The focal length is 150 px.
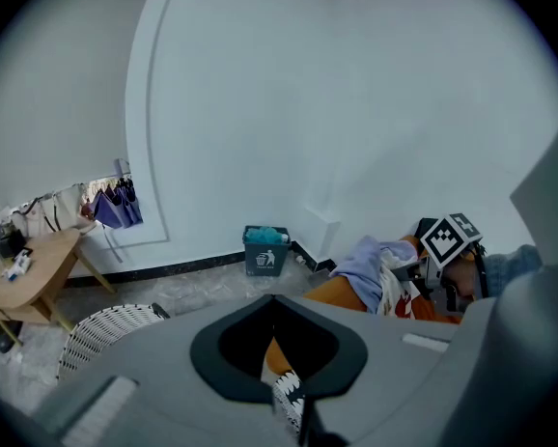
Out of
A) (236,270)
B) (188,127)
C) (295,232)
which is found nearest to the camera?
(188,127)

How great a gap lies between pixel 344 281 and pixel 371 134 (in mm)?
732

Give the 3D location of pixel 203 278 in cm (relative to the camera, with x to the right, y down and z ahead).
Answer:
(-46.8, 34.4, 80.6)

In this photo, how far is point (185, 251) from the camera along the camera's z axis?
0.752 m

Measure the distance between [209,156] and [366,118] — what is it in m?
0.805

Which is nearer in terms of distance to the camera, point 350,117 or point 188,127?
point 188,127

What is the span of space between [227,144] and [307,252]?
2.734ft

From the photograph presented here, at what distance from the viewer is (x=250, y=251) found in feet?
2.546

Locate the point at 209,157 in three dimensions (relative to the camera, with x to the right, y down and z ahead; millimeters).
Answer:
(-315, -304, 597)

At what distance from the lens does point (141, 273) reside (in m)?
0.651

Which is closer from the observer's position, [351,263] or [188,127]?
[351,263]

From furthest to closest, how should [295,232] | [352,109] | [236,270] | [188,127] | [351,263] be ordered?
[295,232]
[236,270]
[352,109]
[188,127]
[351,263]

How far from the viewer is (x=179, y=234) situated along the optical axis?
2.261ft

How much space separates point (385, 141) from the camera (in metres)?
0.553

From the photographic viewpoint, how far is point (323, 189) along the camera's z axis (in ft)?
3.005

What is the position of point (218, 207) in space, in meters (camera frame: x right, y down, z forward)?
(-0.319, -0.088, 0.732)

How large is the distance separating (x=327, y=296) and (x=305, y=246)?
0.838m

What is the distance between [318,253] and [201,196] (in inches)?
31.11

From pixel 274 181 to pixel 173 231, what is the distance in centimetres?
62.3

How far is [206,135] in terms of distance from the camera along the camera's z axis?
541 mm

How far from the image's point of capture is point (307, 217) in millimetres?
993

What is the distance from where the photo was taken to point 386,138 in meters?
0.544

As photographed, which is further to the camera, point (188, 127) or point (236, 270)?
point (236, 270)
